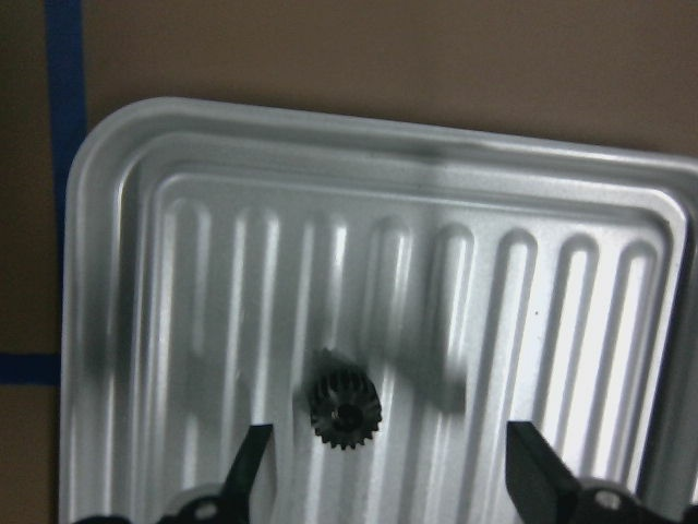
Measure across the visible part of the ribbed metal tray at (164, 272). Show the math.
Actual size: about 18.8 cm
Edges: (64, 309), (669, 327)
Size in pixels = sqrt((669 - 64)^2 + (327 - 309)^2) = 605 px
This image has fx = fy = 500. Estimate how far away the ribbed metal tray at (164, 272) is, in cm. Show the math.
Distance = focal length * actual size / size in pixels = 500 * 18.8 / 605 = 15.5 cm
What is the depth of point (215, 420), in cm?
15.7
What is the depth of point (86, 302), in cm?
14.5
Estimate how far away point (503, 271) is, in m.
0.16
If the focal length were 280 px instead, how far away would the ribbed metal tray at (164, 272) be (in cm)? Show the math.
Distance = focal length * actual size / size in pixels = 280 * 18.8 / 605 = 8.7 cm
